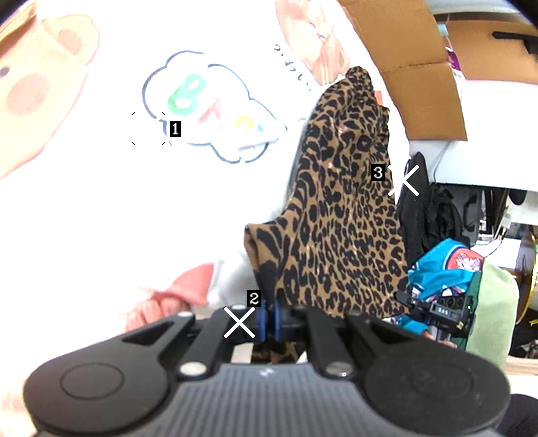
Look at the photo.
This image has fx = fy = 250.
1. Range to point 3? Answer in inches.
Close to 23.4 in.
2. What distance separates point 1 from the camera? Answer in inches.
Estimated at 6.1 in.
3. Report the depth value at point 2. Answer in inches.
Its depth is about 3.9 in.
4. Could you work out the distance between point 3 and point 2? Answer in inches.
I get 25.8 in.
